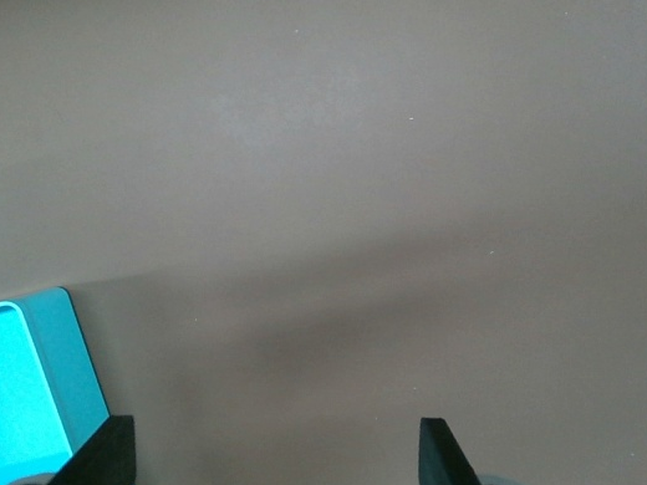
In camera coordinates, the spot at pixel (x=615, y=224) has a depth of 54.7 centimetres.
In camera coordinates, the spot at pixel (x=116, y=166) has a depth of 52.2 centimetres.
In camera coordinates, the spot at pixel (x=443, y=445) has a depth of 13.0 centimetres.
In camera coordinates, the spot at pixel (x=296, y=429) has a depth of 57.4 centimetres.
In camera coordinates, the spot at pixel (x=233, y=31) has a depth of 50.4 centimetres.
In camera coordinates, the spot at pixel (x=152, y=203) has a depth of 52.9 centimetres.
